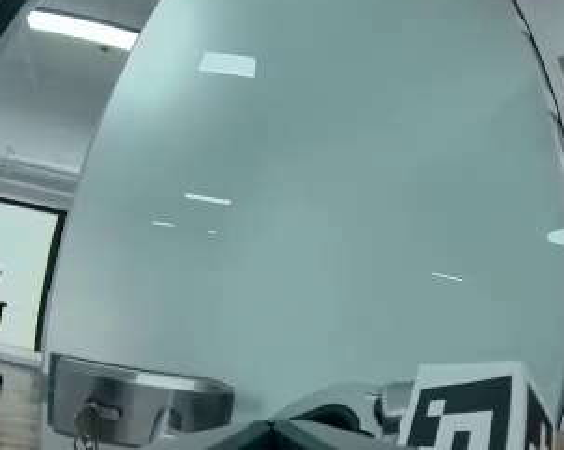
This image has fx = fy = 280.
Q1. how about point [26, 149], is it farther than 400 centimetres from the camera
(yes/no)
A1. no

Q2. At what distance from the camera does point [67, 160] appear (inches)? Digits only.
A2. 95.1

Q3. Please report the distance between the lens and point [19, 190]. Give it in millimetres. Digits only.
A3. 2247

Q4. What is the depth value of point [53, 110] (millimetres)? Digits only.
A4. 2375

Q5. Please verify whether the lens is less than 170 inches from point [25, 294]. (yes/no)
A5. yes

